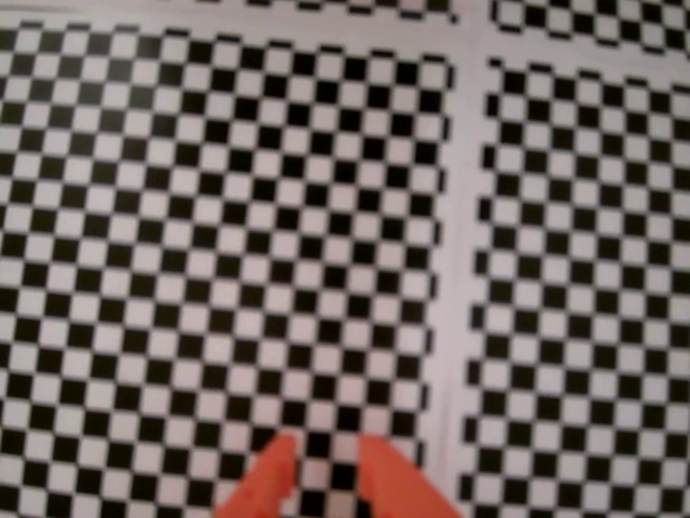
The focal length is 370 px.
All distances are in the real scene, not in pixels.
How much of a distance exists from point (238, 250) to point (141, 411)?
1.62 inches

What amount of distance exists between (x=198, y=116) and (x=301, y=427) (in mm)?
75

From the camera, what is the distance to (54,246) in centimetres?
8.4

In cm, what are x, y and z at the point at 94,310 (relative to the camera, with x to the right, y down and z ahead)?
(-5.6, 1.0, 8.4)

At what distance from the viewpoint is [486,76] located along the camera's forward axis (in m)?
0.090

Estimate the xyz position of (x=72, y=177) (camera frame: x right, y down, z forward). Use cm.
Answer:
(-6.2, -2.0, 8.5)

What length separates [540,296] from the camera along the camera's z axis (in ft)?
0.287

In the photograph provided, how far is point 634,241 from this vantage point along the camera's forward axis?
8.9 centimetres

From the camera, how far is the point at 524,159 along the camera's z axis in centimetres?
8.9

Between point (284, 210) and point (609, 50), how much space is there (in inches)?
3.54

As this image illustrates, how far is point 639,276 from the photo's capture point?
89 mm

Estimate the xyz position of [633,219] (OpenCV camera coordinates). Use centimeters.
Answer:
(7.0, -1.1, 9.0)

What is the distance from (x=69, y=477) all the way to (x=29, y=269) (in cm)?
4.7

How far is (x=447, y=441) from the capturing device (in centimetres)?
8.5

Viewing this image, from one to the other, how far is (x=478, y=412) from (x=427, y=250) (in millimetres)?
39

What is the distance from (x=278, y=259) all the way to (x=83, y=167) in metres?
0.049

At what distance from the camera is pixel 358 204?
0.087 m

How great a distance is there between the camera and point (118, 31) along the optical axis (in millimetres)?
88
